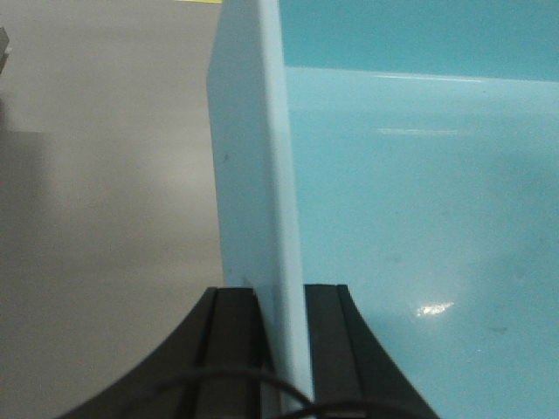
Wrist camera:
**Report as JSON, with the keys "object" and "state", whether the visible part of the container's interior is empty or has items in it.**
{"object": "light blue container", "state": "empty in the visible part"}

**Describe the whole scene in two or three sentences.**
A close-up view shows a light blue, bin-like container with smooth walls, with its interior on the right and a plain greyish surface on the left. Two dark gripper fingers at the bottom straddle the container's wall, and a dark, blurry cable-like curve crosses in front of them. A strip of yellow shows at the top edge, and part of a dark object is just visible at the upper left.

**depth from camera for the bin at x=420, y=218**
19.0 centimeters

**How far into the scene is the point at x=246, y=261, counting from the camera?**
11.6 centimeters

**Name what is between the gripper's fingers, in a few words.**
The wall of a light blue bin.

